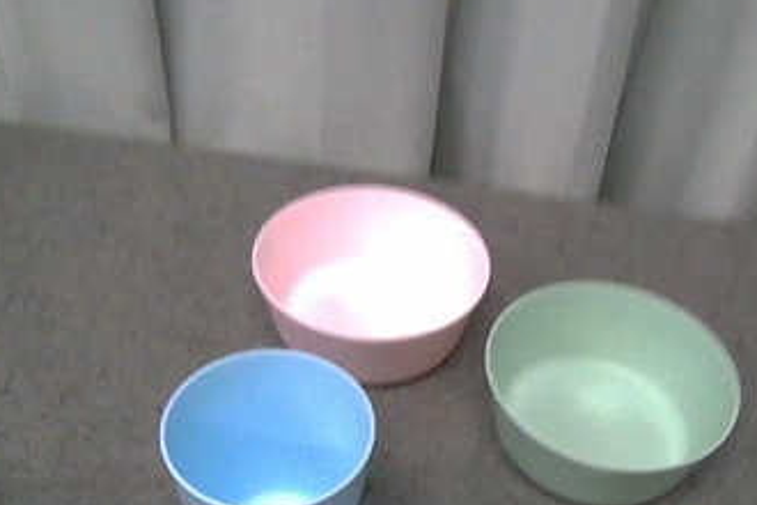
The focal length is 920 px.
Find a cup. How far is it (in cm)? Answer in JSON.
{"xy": [269, 428], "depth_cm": 37.6}
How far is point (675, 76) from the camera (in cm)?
57.7
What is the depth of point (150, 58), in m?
0.562
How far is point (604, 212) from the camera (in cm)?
59.5
